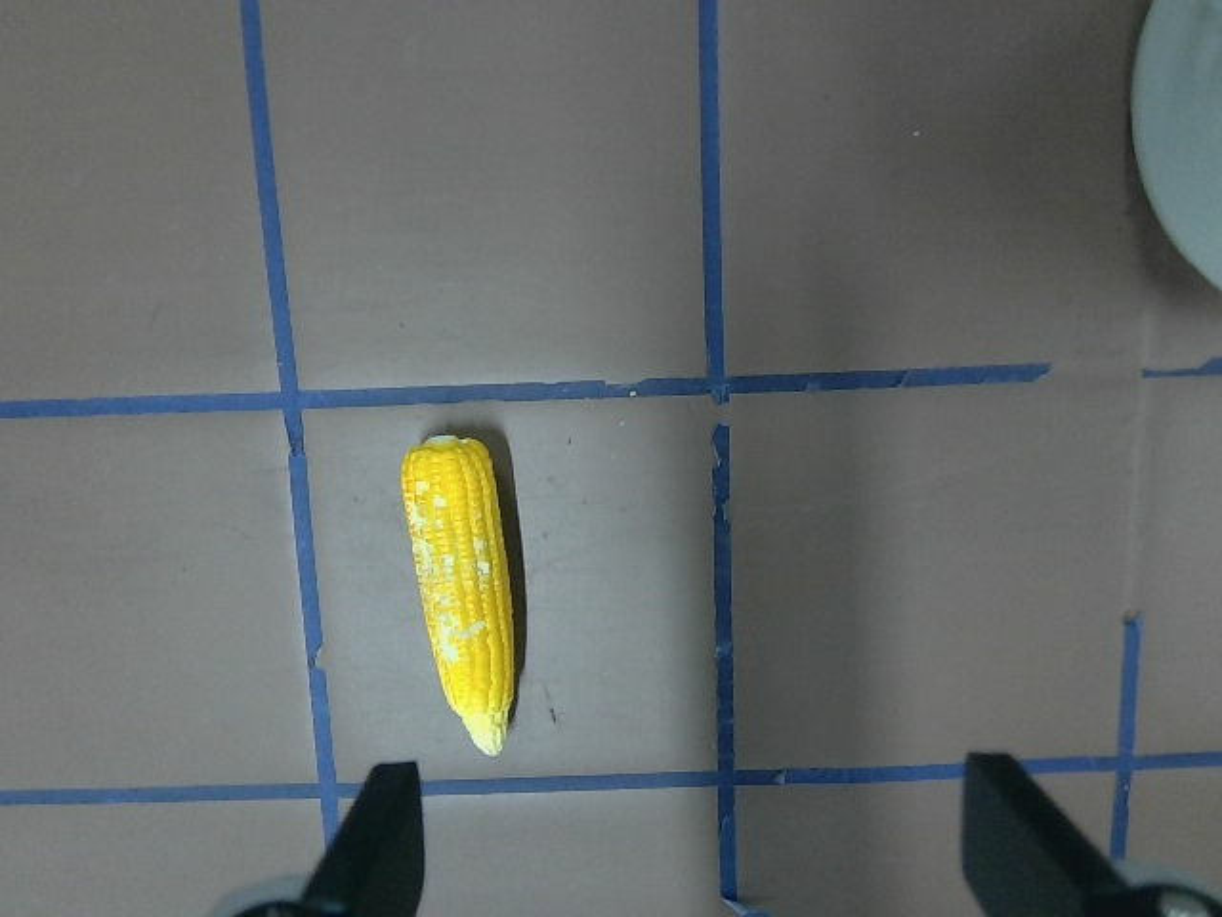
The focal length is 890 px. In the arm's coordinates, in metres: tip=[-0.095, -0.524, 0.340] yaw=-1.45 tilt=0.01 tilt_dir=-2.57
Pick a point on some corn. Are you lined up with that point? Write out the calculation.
Corn: at (451, 507)
Where the gripper would land: (638, 486)
Gap right in the picture ~ -0.098 m
Gap up in the picture ~ 0.000 m
Picture right, in the arm's axes = (cos(yaw), sin(yaw)) = (cos(-1.45), sin(-1.45)) = (0.121, -0.993)
Picture up, in the arm's axes = (-sin(yaw), cos(yaw)) = (0.993, 0.121)
Move = gap right * picture right + gap up * picture up = -0.098 * (0.121, -0.993) + 0.000 * (0.993, 0.121) = (-0.012, 0.097) m
Goal = tip + move = (-0.095, -0.524) + (-0.012, 0.097) = (-0.107, -0.427) m
Length of the move = sqrt((-0.012)**2 + 0.097**2) = 0.098 m
Lined up (within 0.02 m)? 0.098 >= 0.02, so no
